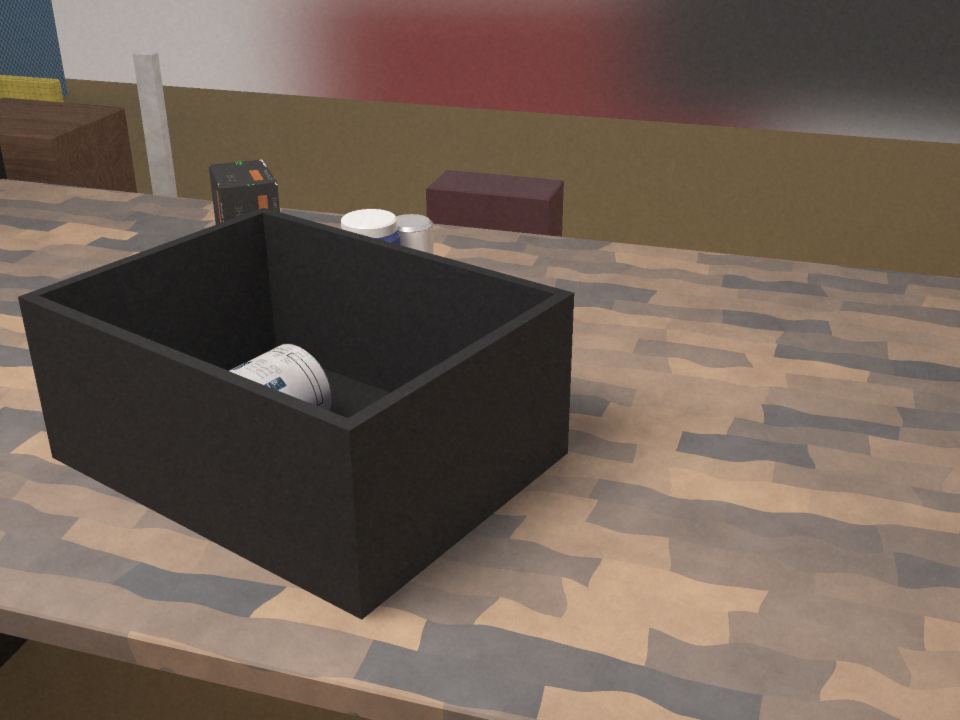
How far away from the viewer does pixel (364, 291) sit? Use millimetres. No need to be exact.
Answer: 1121 mm
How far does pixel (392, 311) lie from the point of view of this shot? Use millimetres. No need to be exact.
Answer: 1107 mm
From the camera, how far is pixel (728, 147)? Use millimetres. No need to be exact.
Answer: 5059 mm
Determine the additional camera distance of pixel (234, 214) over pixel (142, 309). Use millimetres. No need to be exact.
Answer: 162 mm
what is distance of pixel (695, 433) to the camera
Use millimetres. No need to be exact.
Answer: 1085 mm
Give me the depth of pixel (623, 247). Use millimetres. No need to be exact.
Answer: 1545 mm
